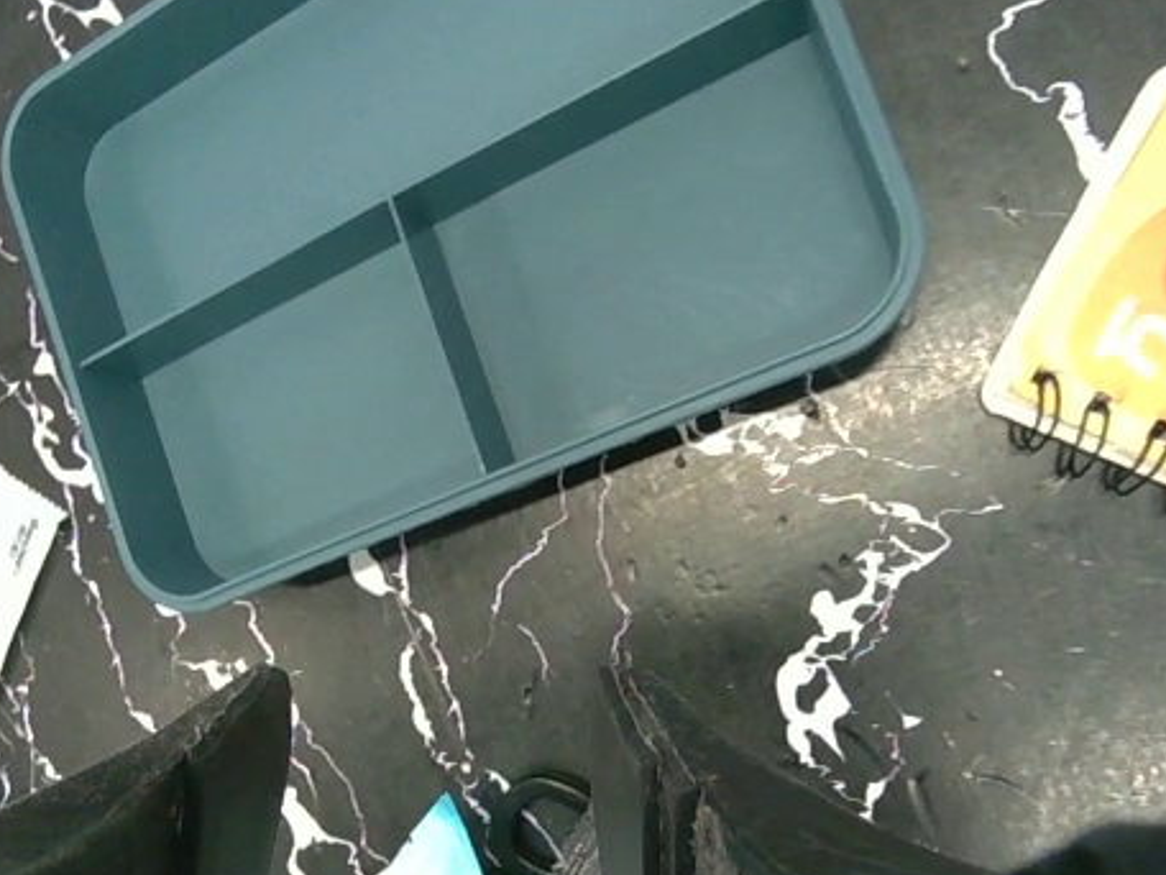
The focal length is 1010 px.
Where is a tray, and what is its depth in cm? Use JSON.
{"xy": [397, 228], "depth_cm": 25.0}
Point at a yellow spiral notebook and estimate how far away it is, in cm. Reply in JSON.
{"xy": [1151, 354], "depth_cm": 20.3}
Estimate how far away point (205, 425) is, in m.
0.296
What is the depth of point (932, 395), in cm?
22.9
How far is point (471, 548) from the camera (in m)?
0.271
